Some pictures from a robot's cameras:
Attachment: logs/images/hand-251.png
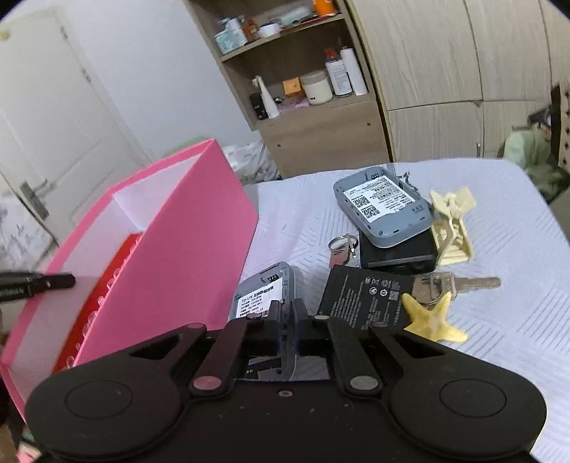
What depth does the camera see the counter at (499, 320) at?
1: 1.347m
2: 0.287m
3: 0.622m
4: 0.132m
4
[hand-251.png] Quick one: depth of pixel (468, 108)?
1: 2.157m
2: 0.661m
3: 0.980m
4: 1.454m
2
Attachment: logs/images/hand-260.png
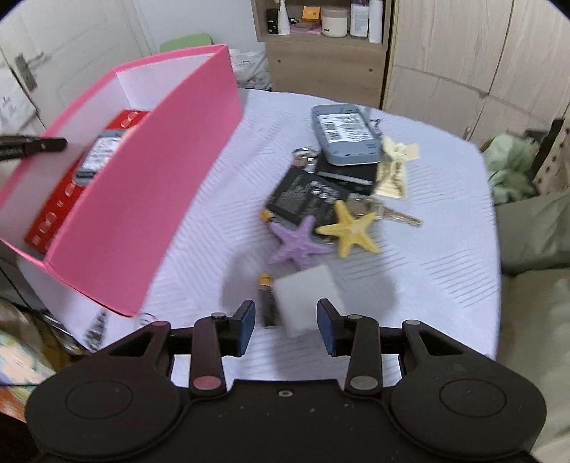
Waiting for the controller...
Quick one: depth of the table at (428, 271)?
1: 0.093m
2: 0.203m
2
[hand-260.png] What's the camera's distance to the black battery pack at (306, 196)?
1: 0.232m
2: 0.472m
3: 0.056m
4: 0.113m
1
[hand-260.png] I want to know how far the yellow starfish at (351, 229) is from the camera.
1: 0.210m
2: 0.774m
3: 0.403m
1
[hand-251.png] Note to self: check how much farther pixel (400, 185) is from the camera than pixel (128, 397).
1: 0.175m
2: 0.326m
1
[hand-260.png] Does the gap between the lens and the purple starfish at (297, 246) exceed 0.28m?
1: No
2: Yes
1
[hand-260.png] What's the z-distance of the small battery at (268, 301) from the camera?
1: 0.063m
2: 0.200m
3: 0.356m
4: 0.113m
2
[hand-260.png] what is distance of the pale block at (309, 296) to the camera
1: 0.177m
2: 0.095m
1
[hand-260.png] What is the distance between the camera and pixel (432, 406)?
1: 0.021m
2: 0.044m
2
